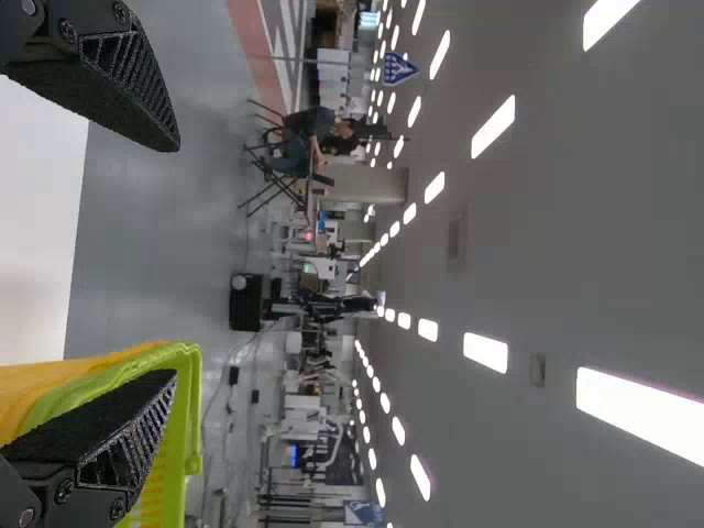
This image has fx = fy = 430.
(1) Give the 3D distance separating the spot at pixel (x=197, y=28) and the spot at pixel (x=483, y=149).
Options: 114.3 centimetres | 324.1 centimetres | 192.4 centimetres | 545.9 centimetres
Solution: 324.1 centimetres
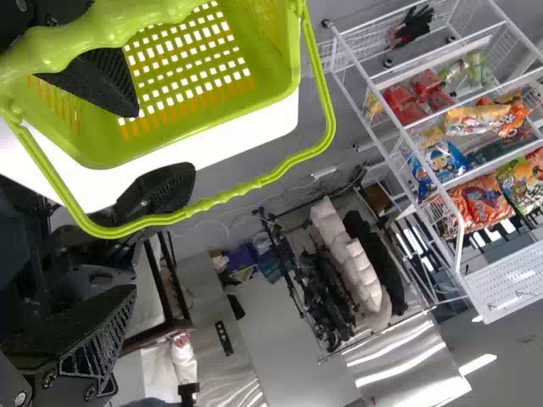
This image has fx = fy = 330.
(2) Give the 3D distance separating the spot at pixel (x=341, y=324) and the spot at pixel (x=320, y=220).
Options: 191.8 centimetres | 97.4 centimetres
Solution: 97.4 centimetres
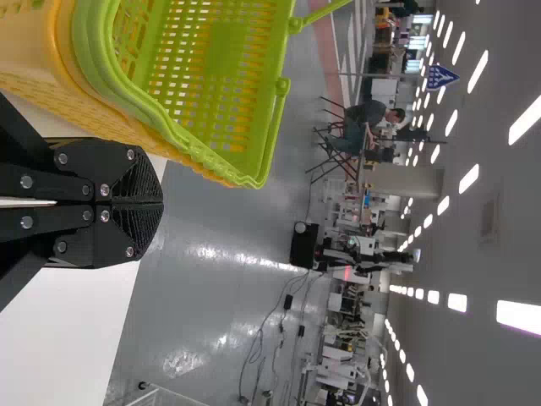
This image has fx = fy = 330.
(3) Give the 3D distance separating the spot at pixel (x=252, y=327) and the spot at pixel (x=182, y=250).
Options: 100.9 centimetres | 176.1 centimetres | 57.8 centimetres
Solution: 176.1 centimetres
